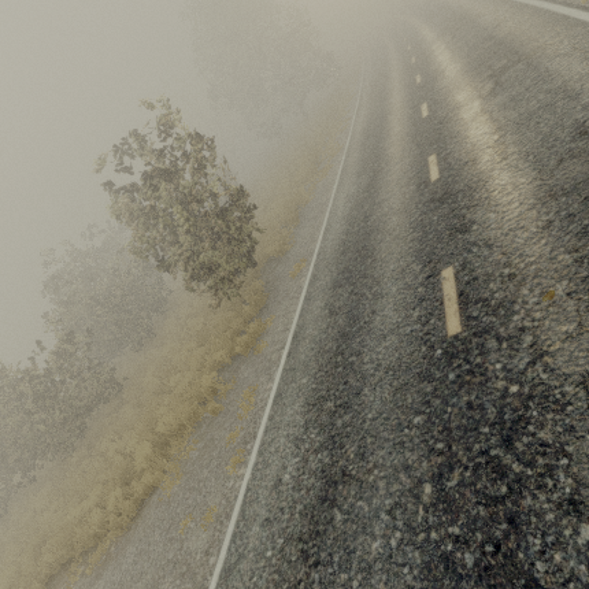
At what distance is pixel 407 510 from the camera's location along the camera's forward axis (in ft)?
13.6

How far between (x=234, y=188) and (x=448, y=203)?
510 cm

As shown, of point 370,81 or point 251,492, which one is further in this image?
point 370,81

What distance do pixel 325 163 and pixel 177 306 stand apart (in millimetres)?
10567

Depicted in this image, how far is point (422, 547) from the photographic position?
12.4 feet

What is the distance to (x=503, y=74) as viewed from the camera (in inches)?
446

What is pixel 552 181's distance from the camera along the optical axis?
6.53 metres

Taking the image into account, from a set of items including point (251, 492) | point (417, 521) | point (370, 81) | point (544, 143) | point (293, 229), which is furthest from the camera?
point (370, 81)

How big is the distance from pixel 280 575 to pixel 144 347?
18840 mm

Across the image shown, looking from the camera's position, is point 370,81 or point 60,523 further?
point 370,81

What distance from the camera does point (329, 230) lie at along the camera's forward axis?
41.9 ft

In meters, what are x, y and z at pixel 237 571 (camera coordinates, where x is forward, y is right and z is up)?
(5.21, -0.72, -3.46)

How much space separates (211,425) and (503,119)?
28.3ft

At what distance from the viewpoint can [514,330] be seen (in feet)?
16.1

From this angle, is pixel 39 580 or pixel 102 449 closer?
pixel 39 580

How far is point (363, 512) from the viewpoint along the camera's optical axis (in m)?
4.47

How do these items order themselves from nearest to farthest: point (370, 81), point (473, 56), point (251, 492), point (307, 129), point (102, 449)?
point (251, 492)
point (102, 449)
point (473, 56)
point (370, 81)
point (307, 129)

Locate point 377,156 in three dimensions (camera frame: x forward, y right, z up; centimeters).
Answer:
(1443, 251, 428)

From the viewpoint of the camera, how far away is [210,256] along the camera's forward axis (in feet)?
41.1

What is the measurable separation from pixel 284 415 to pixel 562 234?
454cm

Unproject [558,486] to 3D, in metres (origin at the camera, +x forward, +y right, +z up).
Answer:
(3.43, 1.97, -1.46)

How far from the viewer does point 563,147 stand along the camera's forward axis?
701 cm

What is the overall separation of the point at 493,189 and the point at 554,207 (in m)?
1.56
